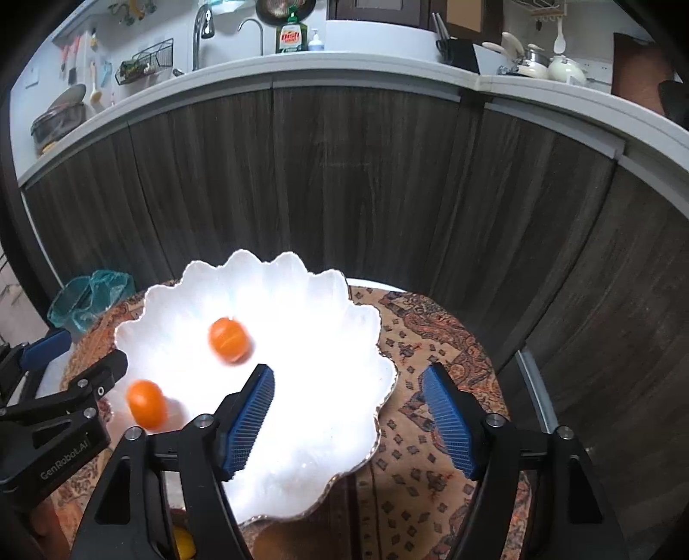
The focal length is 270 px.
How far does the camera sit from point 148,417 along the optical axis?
169 mm

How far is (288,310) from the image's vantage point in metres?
0.296

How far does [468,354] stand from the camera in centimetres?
28.9

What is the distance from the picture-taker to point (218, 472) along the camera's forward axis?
0.055 metres

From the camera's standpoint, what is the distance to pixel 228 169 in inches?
20.62

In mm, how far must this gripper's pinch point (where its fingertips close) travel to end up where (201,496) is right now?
95

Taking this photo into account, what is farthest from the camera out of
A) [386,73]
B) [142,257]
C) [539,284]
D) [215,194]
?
[142,257]

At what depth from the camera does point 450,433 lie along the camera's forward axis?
0.261ft

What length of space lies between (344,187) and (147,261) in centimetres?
67.2

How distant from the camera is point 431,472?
19.3 cm

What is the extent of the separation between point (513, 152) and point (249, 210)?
590 mm

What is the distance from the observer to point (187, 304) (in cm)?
27.4

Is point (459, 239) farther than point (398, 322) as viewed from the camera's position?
Yes

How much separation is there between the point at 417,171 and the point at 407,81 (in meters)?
0.215

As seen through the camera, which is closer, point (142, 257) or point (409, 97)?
point (409, 97)

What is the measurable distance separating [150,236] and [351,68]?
702 mm

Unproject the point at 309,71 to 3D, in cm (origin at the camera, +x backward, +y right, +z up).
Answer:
(-38.3, -7.7, 44.6)

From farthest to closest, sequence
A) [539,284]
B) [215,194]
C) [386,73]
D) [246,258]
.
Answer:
1. [215,194]
2. [386,73]
3. [539,284]
4. [246,258]

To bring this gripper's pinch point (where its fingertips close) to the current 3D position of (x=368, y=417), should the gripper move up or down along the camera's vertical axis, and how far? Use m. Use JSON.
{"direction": "down", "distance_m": 0.055}

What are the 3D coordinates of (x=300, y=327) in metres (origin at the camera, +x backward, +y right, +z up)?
(-0.287, -0.052, -0.033)

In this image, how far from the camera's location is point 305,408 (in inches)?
9.25

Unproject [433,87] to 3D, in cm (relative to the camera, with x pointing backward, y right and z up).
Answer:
(-40.4, 17.7, 43.5)

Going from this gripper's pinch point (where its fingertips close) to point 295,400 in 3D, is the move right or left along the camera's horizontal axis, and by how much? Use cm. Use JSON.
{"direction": "left", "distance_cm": 5.3}

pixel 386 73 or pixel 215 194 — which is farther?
pixel 215 194

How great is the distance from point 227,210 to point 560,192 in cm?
68.9

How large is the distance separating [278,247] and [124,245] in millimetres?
553

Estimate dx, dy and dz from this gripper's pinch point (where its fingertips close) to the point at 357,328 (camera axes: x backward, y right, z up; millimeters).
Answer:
(-123, 7, 7)
